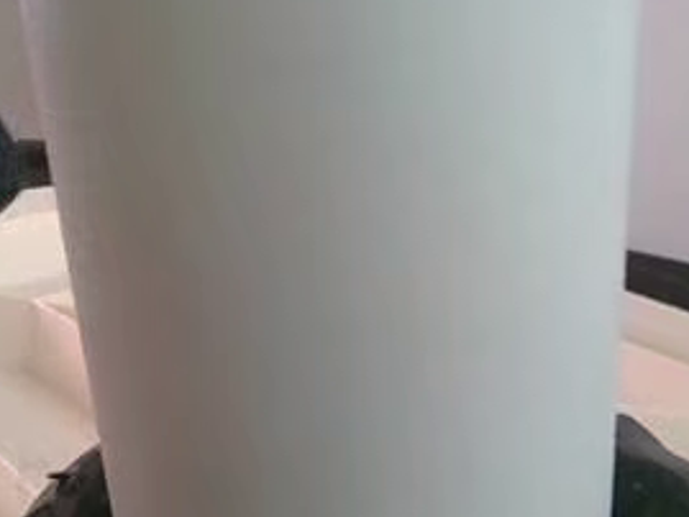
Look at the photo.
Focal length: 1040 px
Query: Say the depth of the point at (590, 418).
Result: ~0.064m
Query: What's the distance to the point at (375, 65) from the camera position?
Result: ~0.055m
Query: Let me know the depth of the point at (470, 185).
Result: ~0.057m
Query: I'd like to know the distance between the point at (590, 418) and the point at (224, 293).
Result: ~0.024m
Query: What's the depth to the point at (377, 190)?
Result: ~0.056m
